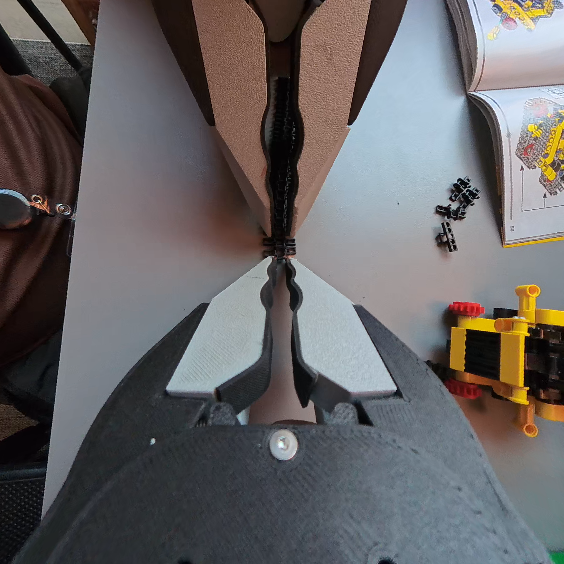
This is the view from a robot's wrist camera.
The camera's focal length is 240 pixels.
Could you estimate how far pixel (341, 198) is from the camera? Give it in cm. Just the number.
16.3
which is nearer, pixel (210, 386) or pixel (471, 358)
pixel (210, 386)
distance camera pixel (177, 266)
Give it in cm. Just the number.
15.0
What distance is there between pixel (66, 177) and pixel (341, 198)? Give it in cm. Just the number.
26.2
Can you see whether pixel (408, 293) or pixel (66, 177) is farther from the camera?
pixel (66, 177)
